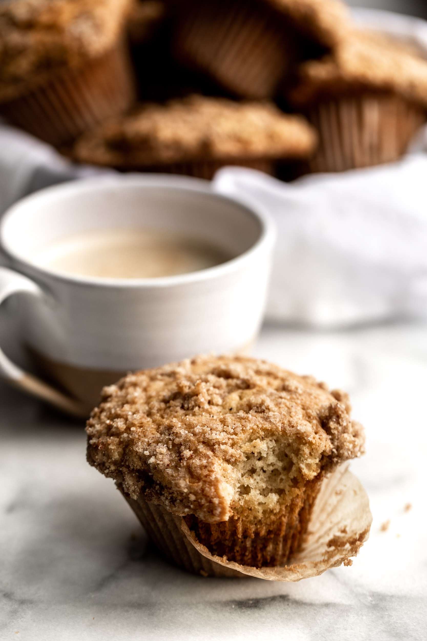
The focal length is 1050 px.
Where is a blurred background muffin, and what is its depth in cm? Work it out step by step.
Pixel: (199, 138)
Endpoints: (76, 143), (314, 132)
Size in the image = √((314 - 76)² + (143 - 132)²) = 238 px
Actual size ≈ 10.2 cm
Depth = focal length · actual size / size in the image = 1050 · 10.2 / 238 = 45.0 cm
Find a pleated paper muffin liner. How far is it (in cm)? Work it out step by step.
Pixel: (313, 554)
Endpoints: (157, 547), (368, 526)
Size in the image = √((368 - 157)² + (547 - 526)²) = 212 px
Actual size ≈ 6.2 cm
Depth = focal length · actual size / size in the image = 1050 · 6.2 / 212 = 30.7 cm
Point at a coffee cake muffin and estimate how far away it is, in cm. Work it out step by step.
Pixel: (222, 452)
Endpoints: (88, 439), (359, 454)
Size in the image = √((359 - 88)² + (454 - 439)²) = 271 px
Actual size ≈ 7.6 cm
Depth = focal length · actual size / size in the image = 1050 · 7.6 / 271 = 29.4 cm
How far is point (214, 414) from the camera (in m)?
0.298
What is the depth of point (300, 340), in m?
0.450
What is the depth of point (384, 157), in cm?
49.8
